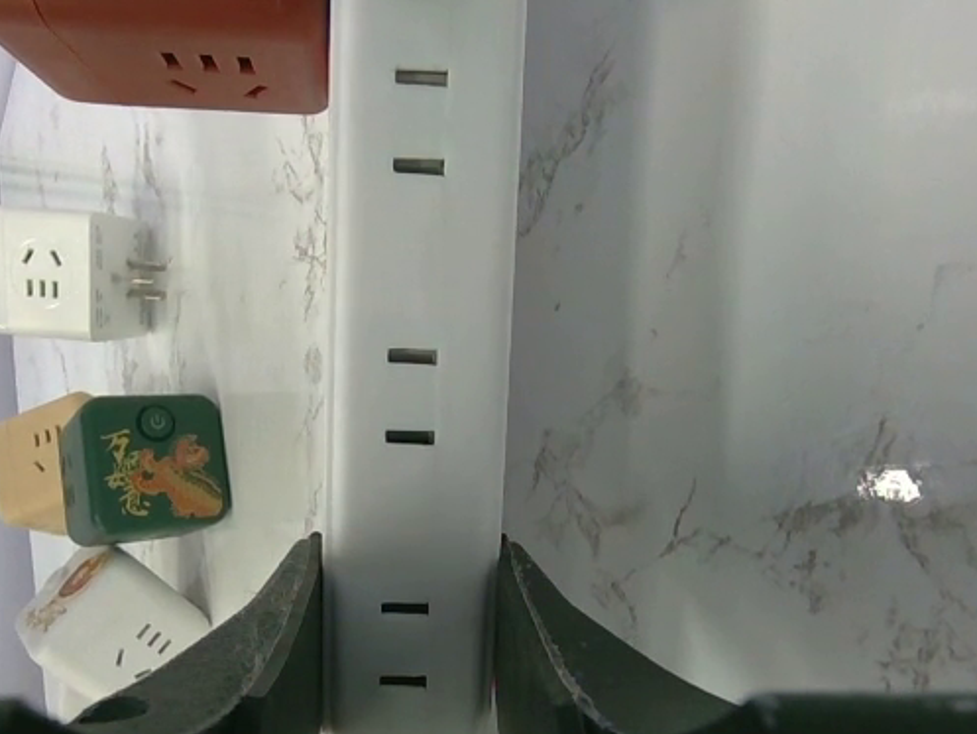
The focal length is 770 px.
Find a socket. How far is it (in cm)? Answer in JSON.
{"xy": [419, 272], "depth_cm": 12.0}
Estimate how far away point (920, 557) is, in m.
0.11
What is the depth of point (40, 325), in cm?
35.9
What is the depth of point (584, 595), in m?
0.17
